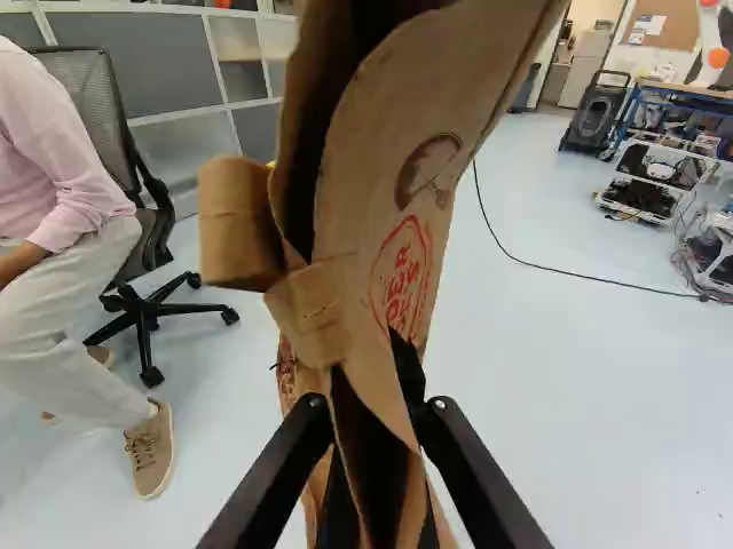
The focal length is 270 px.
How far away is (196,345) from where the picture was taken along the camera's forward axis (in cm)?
122.4

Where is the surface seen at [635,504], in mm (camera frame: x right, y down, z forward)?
(765, 654, 772)

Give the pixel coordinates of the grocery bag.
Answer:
(383, 219)

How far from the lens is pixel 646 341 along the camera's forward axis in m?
1.249

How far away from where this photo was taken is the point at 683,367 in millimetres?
1135

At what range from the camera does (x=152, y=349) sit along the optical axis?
1204mm

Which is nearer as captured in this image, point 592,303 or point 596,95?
point 592,303

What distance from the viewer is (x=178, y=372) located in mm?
1124

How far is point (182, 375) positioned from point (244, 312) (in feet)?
1.233

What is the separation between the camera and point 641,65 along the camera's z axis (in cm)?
469.5

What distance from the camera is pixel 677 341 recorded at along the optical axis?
49.03 inches

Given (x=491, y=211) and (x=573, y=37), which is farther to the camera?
(x=573, y=37)

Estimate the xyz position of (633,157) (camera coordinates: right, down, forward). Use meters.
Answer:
(2.280, -1.134, 2.375)

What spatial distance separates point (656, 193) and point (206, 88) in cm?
362.0

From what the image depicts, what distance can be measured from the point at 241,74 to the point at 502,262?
2.107 m

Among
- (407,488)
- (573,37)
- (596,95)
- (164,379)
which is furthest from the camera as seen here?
(573,37)

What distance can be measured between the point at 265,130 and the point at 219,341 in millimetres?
1839

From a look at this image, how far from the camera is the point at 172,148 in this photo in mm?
1702
